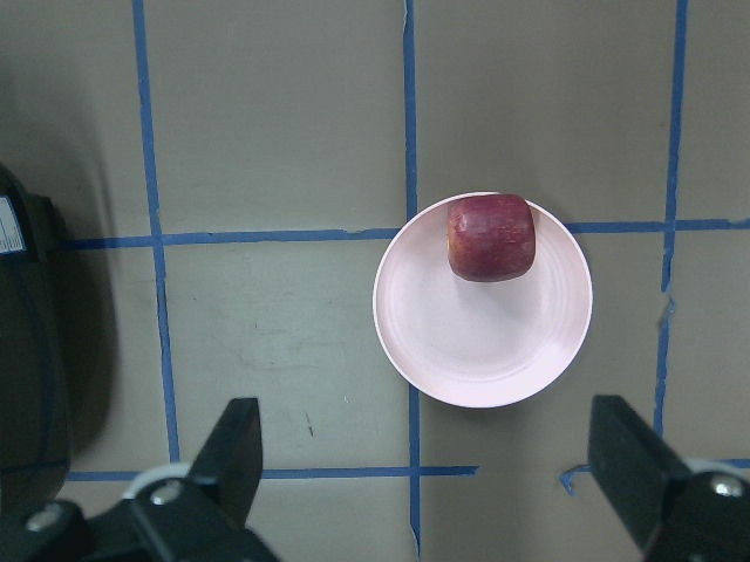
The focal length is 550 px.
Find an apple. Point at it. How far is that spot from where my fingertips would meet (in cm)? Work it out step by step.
Where the fingertips would meet: pixel (424, 411), depth ≈ 15.9 cm
Apple: pixel (490, 227), depth ≈ 43.6 cm
Forward = object depth - fingertip depth = 43.6 - 15.9 = 27.7 cm
Right of the fingertips ≈ 7.3 cm
Down from the fingertips ≈ -7.9 cm
Straight-line distance = √(forward² + right² + down²) = √(27.7² + 7.3² + (-7.9)²) = 29.7 cm
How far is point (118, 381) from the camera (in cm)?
53.5
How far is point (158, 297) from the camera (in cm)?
52.2
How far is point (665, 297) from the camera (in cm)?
51.9
